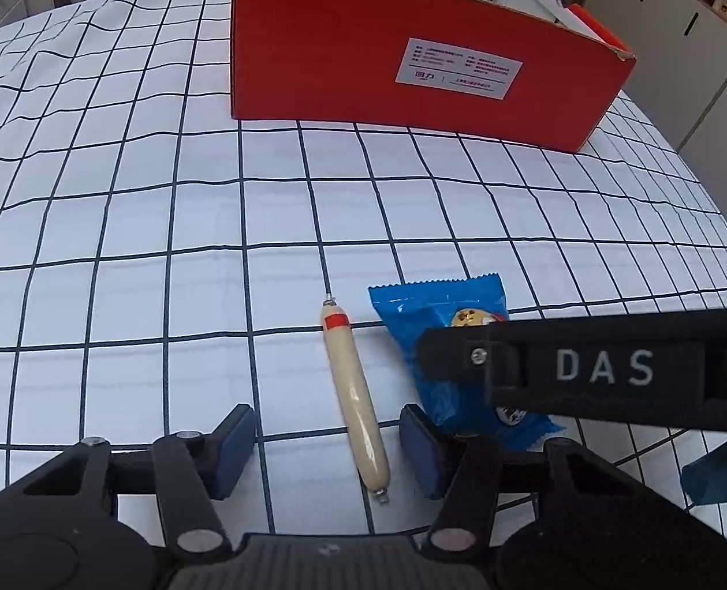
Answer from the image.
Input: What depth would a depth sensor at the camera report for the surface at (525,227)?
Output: about 258 mm
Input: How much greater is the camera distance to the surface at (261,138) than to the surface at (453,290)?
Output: about 78 mm
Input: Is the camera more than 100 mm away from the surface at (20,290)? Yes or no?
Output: yes
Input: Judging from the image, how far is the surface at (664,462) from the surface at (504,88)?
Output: about 256 mm
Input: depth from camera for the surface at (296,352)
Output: about 184 mm
